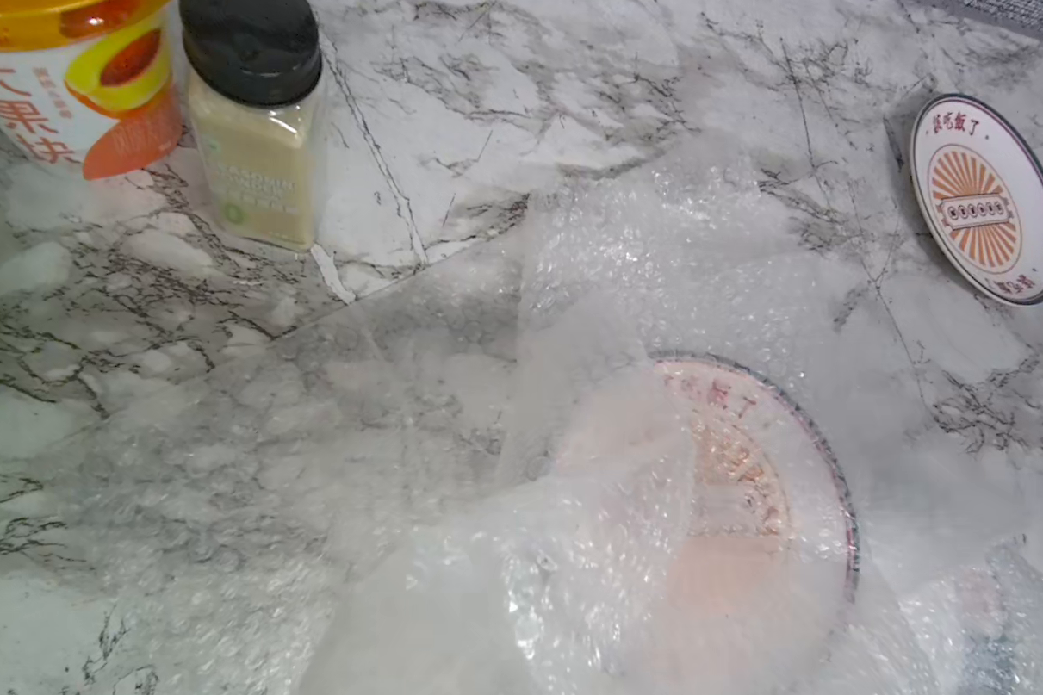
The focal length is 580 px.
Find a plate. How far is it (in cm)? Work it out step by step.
Location: (984, 192)
Opposite edges: (939, 98), (1034, 303)
Apparent size = √((1034 - 939)² + (303 - 98)²) = 226 px
Physical size ≈ 17.9 cm
Depth = focal length · physical size / apparent size = 580 · 17.9 / 226 = 45.9 cm
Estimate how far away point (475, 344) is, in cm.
30.5
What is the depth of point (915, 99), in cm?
49.1
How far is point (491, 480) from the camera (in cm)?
29.3
